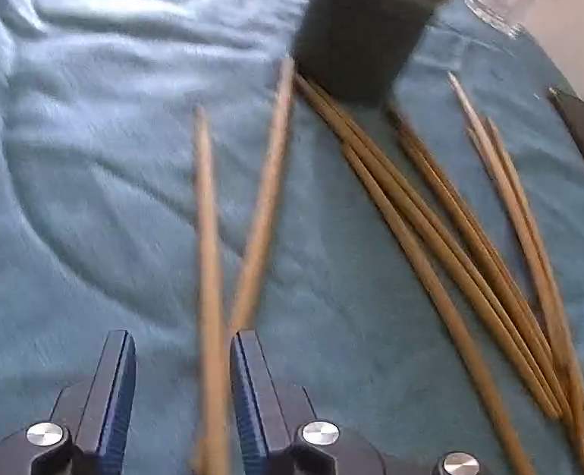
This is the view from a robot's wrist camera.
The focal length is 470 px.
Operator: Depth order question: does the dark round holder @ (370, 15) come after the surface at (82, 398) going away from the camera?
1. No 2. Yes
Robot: 2.
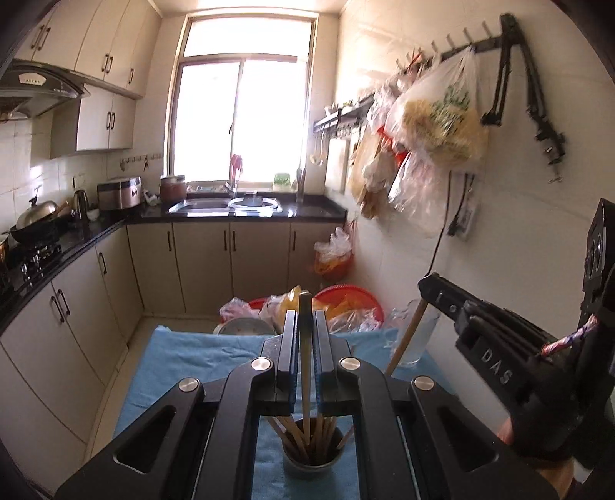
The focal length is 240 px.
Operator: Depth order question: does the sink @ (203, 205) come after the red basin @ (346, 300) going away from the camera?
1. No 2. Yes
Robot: 2.
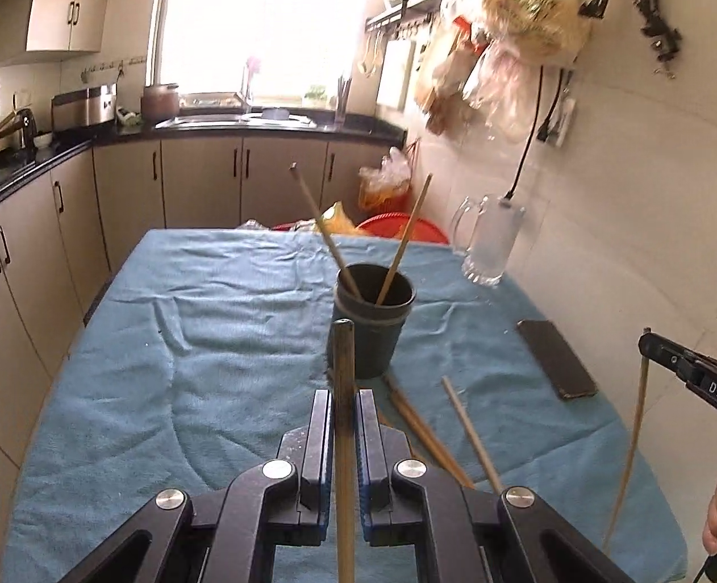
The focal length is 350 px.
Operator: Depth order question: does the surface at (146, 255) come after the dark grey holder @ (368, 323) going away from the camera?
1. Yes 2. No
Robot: 1.
